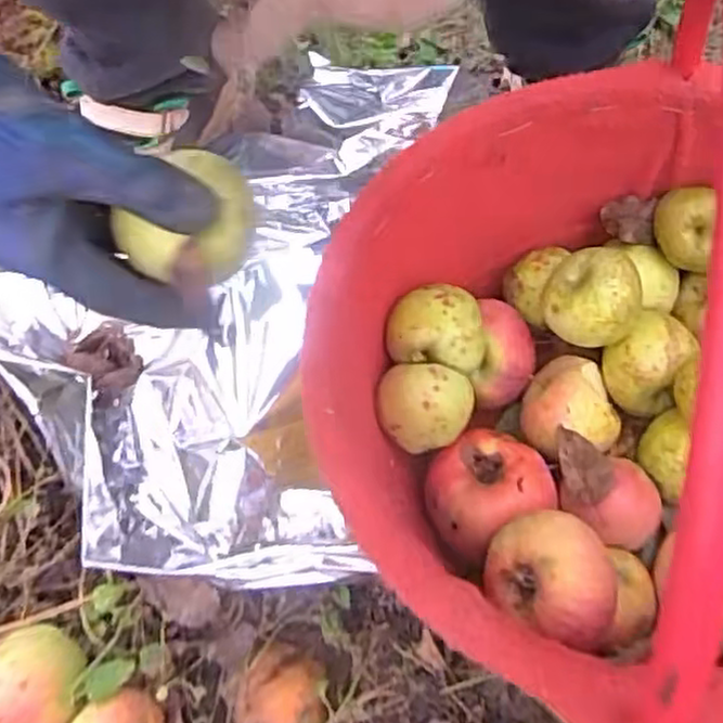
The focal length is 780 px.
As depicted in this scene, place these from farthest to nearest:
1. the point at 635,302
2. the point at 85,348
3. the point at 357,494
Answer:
the point at 85,348 > the point at 635,302 > the point at 357,494

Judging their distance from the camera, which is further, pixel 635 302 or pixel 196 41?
pixel 196 41

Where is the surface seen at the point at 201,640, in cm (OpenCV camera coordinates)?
(-10.9, 19.5, 61.1)

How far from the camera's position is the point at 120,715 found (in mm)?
565

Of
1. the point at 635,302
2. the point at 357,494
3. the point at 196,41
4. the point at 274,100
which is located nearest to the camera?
the point at 357,494

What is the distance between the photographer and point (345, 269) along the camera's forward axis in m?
0.46

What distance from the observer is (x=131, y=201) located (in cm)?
33.4

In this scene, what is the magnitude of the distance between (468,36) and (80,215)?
22.05 inches

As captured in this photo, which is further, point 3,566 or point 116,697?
point 3,566

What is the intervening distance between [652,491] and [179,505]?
1.042 feet

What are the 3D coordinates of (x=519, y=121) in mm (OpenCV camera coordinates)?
(104, -157, 484)

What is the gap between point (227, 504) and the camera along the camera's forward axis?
0.56 m

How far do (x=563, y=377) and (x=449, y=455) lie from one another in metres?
0.09

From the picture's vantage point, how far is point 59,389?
0.68 m

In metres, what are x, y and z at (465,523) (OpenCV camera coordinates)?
(0.066, 0.098, 0.491)

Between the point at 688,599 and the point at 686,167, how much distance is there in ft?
1.22

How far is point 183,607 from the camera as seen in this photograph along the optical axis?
611 millimetres

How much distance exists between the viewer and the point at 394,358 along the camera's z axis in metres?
0.52

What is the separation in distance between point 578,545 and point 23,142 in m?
0.33

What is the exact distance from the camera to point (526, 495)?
48.0 centimetres

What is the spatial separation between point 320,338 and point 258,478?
16.1 centimetres

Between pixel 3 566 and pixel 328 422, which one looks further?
pixel 3 566

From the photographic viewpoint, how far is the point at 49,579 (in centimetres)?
65.0
